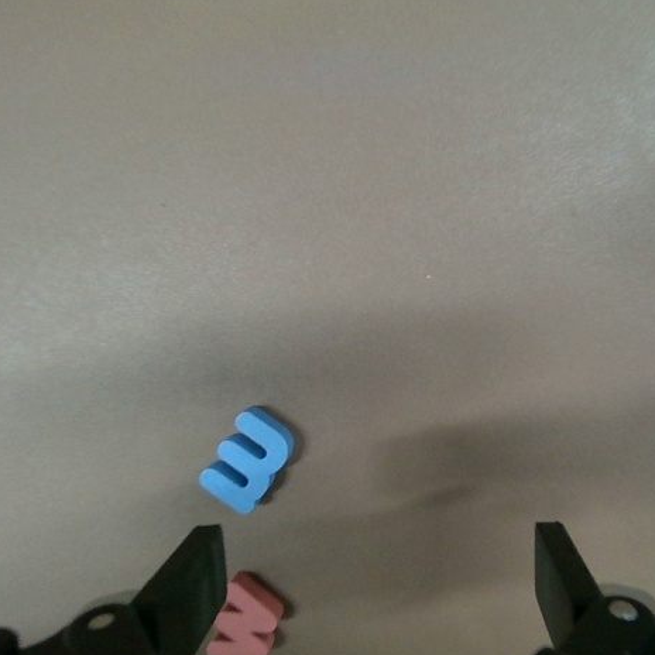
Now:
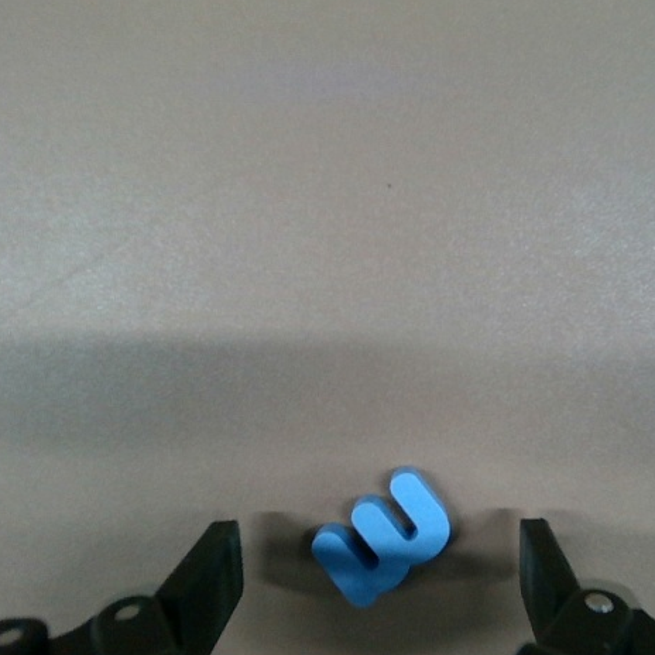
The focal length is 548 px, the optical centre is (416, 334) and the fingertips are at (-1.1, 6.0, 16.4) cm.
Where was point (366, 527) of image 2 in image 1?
[230, 457]
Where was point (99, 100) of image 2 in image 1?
out of view
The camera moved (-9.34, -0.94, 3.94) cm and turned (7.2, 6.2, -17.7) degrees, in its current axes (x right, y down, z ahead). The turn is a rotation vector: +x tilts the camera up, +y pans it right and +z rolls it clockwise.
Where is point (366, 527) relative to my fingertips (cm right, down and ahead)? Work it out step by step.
Match in image 1: (230, 457)
Lens distortion: small
Without the rotation = (230, 457) rotated by (-7.2, -6.2, 17.7) degrees = (112, 460)
Disparity in x = 112 − 366 = -254 px
Pixels from centre = 112 − 416 = -304 px
Depth = (focal length × move right − pixels from centre × move ahead) / disparity = (548 × (-9.34) − (-304) × 3.94) / (-254) = (-5118.32 − (-1197.76)) / (-254) = -3920.56 / (-254) = 15.4 cm
Right of the camera = (x − centre x) × depth / focal length = (366 − 416) × 15.4 / 548 = -1.4 cm
Down from the camera = (y − centre y) × depth / focal length = (527 − 334) × 15.4 / 548 = 5.4 cm
Offset = (right, down, depth) − fingertips = (-1.4, 5.4, 15.4) − (-1.1, 6.0, 16.4) = (-0.3, -0.6, -1.0) cm
Between the fingers? yes
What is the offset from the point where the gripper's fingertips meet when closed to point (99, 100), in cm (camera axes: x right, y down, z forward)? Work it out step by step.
Match in image 1: out of view, so can't triangulate
Estimated depth ≈ 16.2 cm
Right of the camera ≈ -9.5 cm
Down from the camera ≈ -7.0 cm
Offset = (right, down, depth) − fingertips = (-9.5, -7.0, 16.2) − (-1.1, 6.0, 16.4) = (-8.4, -13.0, -0.2) cm
Between the fingers? no
